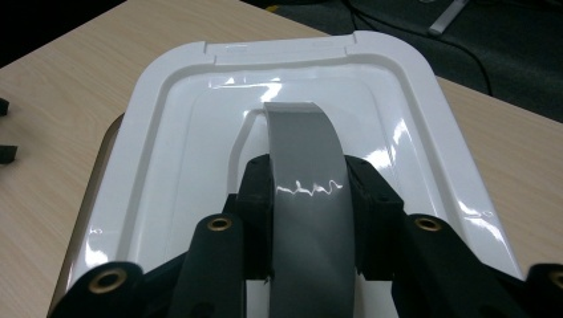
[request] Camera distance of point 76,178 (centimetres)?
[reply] Approximately 33.8 cm.
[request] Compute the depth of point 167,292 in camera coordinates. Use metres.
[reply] I'd estimate 0.064 m.
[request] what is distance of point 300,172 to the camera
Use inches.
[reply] Close to 3.5 in.
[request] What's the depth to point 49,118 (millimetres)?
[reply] The camera is 391 mm from point 49,118.
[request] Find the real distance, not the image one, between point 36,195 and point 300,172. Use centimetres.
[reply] It's about 37.3 cm.
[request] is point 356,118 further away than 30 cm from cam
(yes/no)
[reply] no
